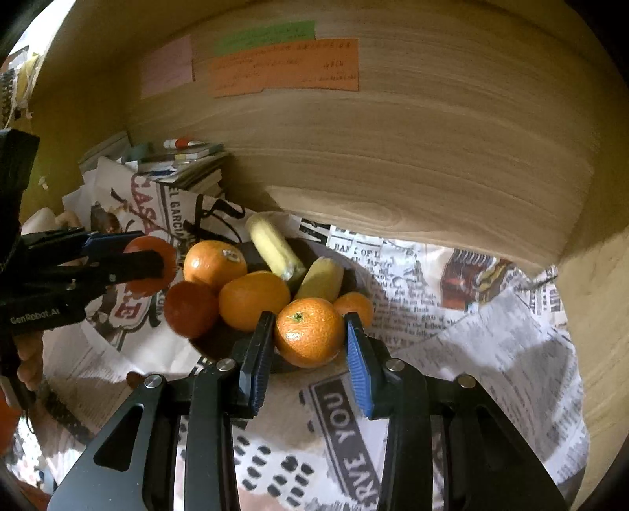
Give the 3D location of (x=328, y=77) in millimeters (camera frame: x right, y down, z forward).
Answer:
(22, -199, 208)

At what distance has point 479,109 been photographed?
16.4 centimetres

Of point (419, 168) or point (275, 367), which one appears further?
point (419, 168)

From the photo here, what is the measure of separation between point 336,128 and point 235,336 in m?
0.242

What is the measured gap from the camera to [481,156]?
194 millimetres

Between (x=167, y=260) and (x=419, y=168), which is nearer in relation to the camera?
(x=167, y=260)

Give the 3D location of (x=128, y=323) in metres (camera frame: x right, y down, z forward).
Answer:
(-0.214, 0.076, 0.225)

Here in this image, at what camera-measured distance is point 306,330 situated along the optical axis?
0.102 m

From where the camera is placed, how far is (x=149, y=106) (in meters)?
0.302

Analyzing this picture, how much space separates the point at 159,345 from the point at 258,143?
0.900ft

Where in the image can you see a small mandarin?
(356, 307)

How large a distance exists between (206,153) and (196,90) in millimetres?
107

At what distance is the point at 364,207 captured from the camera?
0.297m

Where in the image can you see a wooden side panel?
(598, 315)

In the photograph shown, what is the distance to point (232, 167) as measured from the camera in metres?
0.331

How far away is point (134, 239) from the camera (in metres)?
0.144

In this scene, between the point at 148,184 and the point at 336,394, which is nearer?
the point at 336,394

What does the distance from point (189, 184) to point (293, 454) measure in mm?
311

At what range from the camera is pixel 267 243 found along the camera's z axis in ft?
0.878
